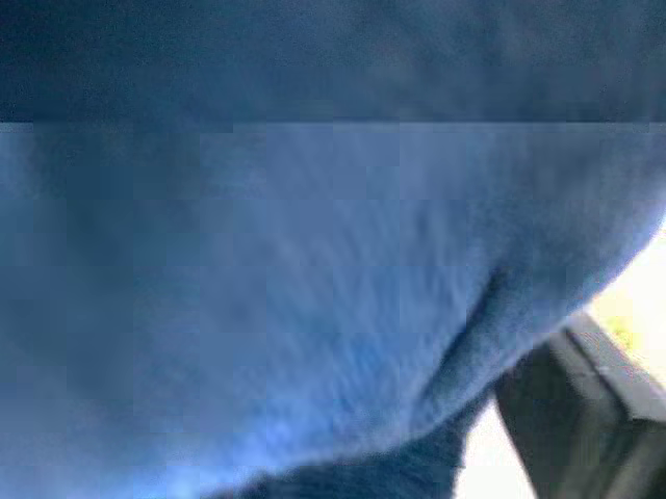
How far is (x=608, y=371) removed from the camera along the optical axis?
6.5cm

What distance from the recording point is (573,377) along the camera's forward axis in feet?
0.22

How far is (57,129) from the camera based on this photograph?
0.167ft

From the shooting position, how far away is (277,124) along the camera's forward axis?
5.5 cm

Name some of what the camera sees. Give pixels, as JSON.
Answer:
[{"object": "blue cloth", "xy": [260, 291]}]
